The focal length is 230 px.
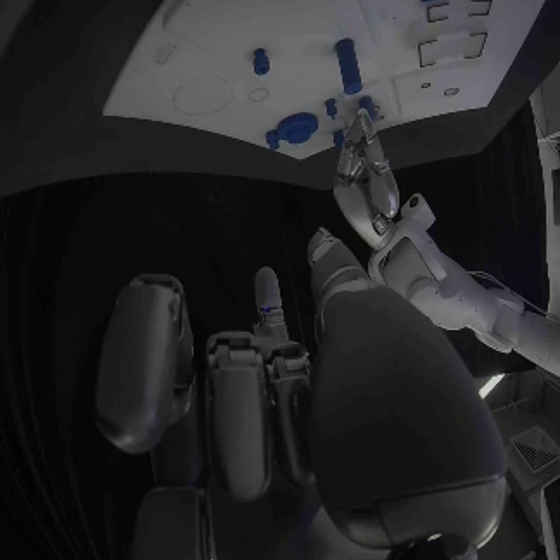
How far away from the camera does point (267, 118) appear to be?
30.0 cm

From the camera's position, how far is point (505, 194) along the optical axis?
890 millimetres

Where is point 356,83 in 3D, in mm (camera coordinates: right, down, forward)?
(57, -134, 164)

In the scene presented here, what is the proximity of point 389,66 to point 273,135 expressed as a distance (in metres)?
0.184

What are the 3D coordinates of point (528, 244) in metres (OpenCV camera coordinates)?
(1.403, -0.223, 0.830)

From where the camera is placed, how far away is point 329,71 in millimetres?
204

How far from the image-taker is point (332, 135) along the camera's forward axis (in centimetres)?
39.7

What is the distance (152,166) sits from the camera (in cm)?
33.8

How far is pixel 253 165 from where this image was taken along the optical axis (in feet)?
1.562

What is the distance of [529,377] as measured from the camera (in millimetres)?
1524

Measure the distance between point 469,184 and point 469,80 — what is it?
112.0 cm

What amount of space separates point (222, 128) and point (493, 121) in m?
0.525

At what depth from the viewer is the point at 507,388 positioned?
1.649 metres

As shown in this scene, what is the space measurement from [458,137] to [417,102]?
28.0cm

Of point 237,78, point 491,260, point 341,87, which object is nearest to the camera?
point 237,78

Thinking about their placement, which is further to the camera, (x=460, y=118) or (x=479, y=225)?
(x=479, y=225)

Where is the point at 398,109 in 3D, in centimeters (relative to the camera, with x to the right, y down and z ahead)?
(17.6, -22.5, 30.4)

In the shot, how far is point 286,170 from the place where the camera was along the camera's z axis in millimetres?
559

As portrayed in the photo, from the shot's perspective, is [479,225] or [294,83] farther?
[479,225]

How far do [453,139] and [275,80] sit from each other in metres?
0.490

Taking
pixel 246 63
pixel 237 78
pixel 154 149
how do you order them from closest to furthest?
pixel 246 63
pixel 237 78
pixel 154 149

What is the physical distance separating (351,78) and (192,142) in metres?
0.240

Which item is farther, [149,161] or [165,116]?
[149,161]
